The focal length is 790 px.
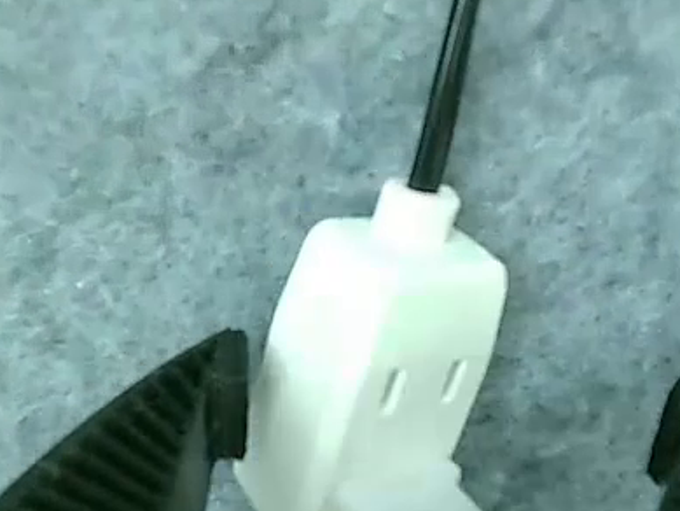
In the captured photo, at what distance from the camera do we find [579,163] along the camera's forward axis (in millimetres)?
129

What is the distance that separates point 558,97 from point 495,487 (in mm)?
79

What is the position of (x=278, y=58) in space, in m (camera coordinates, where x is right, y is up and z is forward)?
(-0.009, 0.028, 0.111)

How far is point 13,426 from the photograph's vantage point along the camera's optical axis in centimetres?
13.1

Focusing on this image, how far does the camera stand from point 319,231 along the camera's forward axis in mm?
119

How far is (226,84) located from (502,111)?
4.2 cm

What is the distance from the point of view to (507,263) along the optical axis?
0.135 m

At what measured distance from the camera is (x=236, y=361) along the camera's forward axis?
0.112 meters

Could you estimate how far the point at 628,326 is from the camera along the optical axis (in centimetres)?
14.6

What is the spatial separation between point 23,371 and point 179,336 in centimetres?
2.5

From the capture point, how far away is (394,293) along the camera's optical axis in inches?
4.38

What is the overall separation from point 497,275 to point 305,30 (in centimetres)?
4.8

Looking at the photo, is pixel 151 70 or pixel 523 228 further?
pixel 523 228

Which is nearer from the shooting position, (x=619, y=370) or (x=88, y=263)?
(x=88, y=263)

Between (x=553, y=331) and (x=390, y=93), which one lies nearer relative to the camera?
(x=390, y=93)

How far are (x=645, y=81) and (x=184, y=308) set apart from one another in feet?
0.266

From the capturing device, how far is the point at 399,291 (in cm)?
11.1

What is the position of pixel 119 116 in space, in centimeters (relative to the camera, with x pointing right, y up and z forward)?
(-3.1, 2.0, 11.0)

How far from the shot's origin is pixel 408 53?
114 mm

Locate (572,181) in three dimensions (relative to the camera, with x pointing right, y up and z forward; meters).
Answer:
(0.038, 0.012, 0.130)

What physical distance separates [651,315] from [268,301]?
0.229ft
